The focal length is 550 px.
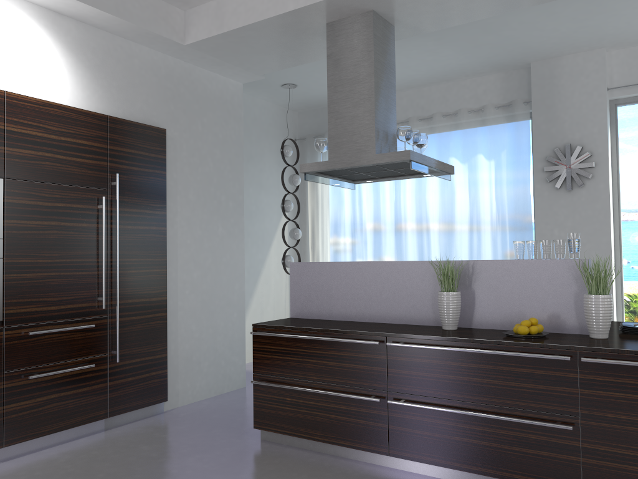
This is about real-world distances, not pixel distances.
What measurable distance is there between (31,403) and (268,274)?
13.0ft

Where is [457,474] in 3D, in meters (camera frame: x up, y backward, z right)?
(-1.39, -3.26, 0.81)

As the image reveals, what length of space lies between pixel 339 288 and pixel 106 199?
1976 mm

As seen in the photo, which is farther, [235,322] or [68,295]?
[235,322]

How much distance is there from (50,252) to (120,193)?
2.50 feet

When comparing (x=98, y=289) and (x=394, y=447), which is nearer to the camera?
(x=394, y=447)

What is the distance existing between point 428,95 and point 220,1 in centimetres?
334

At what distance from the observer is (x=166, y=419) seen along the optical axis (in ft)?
15.2

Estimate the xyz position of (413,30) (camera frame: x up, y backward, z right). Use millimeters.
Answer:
(1729, -4571, 781)

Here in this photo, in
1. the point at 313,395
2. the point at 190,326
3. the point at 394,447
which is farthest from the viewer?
the point at 190,326

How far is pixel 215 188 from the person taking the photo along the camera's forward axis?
5.50m

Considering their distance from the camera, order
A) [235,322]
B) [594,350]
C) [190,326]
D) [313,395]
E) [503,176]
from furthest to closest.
[503,176] > [235,322] > [190,326] > [313,395] > [594,350]

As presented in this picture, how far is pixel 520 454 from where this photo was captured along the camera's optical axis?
118 inches

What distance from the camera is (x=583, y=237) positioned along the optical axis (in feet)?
19.4

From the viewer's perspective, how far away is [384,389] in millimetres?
3462

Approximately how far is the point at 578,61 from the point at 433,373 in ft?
14.3

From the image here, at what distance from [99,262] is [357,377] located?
222cm

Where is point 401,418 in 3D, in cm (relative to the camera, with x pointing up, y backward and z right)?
(-110, -340, 51)

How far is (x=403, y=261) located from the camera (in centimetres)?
392

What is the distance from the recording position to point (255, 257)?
7300mm

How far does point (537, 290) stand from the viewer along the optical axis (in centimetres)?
342

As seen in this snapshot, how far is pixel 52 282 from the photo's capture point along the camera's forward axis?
3994 mm
